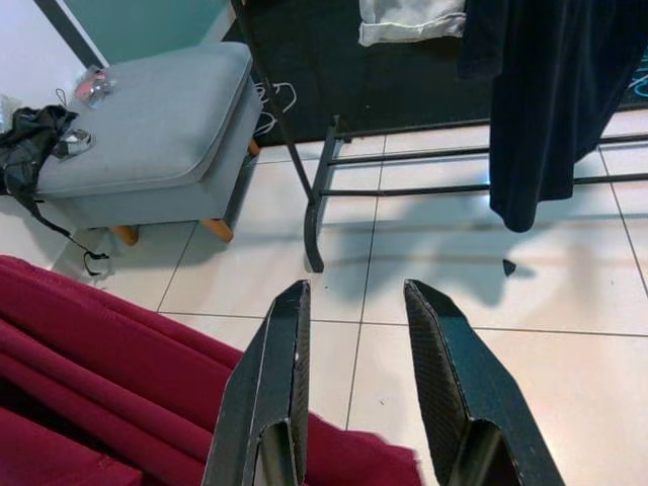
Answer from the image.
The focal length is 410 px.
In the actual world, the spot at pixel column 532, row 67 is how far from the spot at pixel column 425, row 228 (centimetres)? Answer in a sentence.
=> The real-world distance between the spot at pixel column 532, row 67 and the spot at pixel column 425, row 228 is approximately 49.5 centimetres.
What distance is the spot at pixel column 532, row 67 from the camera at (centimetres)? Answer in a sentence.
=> The camera sees the spot at pixel column 532, row 67 at a depth of 49.4 centimetres.
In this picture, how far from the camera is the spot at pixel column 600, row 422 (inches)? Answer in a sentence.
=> From where the picture was taken, the spot at pixel column 600, row 422 is about 25.4 inches away.
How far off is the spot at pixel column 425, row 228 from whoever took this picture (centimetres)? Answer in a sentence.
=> Along the camera's viewing axis, the spot at pixel column 425, row 228 is 95.3 centimetres out.
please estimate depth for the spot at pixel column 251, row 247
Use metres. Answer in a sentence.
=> The spot at pixel column 251, row 247 lies at roughly 1.064 metres from the camera.
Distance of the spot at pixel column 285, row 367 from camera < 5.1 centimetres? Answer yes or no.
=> No
